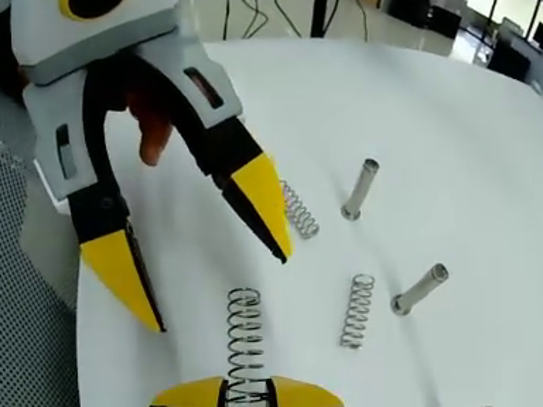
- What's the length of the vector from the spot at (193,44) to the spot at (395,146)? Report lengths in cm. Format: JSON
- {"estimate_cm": 25.9}
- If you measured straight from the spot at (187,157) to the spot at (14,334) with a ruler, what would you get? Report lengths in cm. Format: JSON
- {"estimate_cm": 21.7}
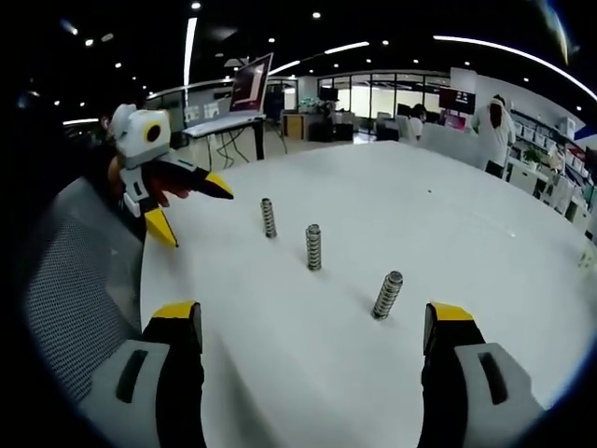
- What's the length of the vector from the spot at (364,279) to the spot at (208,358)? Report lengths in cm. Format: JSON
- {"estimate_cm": 18.3}
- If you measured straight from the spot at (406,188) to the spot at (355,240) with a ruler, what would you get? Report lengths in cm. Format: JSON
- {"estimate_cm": 26.3}
